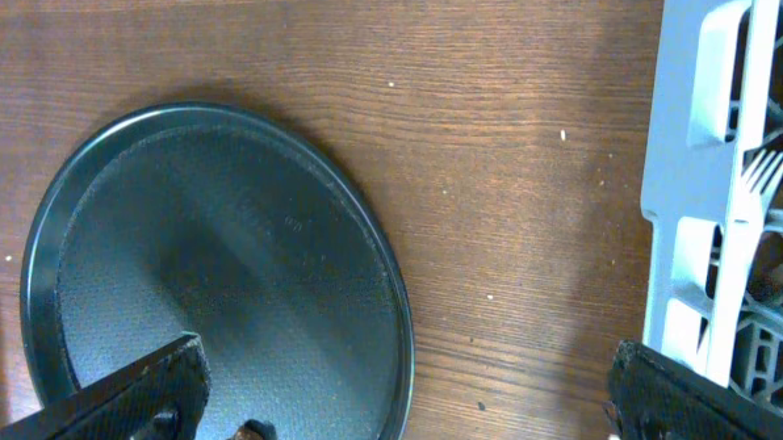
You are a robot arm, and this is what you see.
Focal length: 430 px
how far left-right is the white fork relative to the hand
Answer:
Taken left-right from the claw, the white fork is located 129mm to the right.
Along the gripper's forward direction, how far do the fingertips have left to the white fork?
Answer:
The gripper's remaining advance to be level with the white fork is 75mm.
